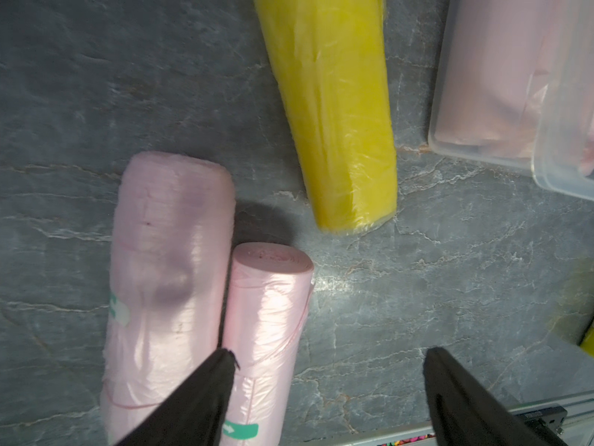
Select the object farther from the gripper's fingertips: the pink roll at pixel (271, 270) or the yellow roll at pixel (323, 36).
Answer: The yellow roll
Imagine sliding the green label at pixel (236, 431) to where the yellow roll at pixel (323, 36) is: how far left/right, up/down and forward/back does it go, by the camera's axes? No need to be exact.
Answer: Right: 0.05 meters, then up: 0.19 meters, then back: 0.05 meters
